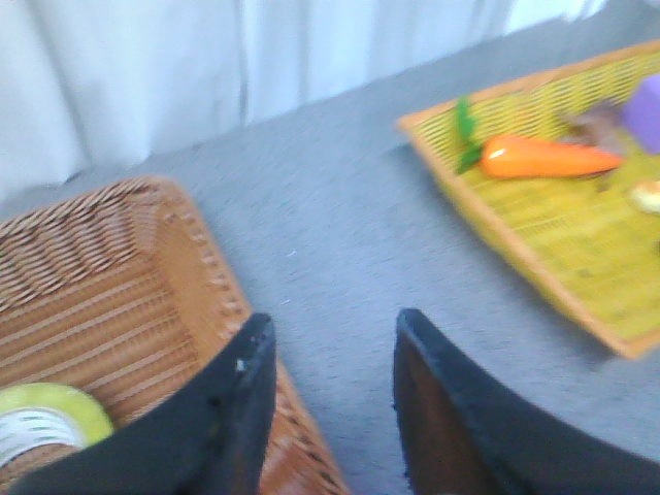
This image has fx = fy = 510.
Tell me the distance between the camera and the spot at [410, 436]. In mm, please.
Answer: 107 mm.
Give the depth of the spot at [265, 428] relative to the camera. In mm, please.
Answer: 101 mm.
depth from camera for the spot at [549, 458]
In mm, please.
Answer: 57 mm.
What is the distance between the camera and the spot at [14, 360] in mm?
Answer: 364 mm.
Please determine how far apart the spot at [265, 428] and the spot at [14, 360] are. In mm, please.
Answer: 341 mm.
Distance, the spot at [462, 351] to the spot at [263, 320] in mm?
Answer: 42 mm.
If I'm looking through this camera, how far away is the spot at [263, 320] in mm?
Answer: 110 mm.
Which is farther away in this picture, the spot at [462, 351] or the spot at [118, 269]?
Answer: The spot at [118, 269].
